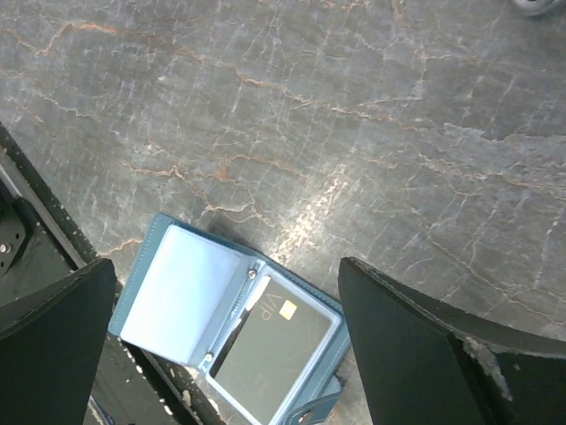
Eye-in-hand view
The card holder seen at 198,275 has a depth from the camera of 270 millimetres.
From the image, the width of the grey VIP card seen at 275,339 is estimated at 51 millimetres.
